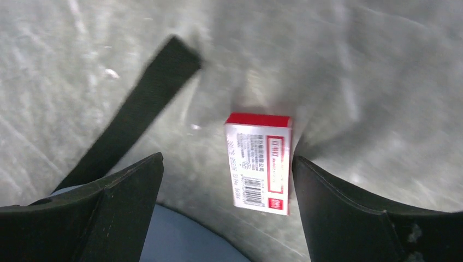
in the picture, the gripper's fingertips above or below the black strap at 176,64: Below
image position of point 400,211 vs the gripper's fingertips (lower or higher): Lower
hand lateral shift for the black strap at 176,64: Left by 30 millimeters
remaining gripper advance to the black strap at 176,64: 39 millimeters
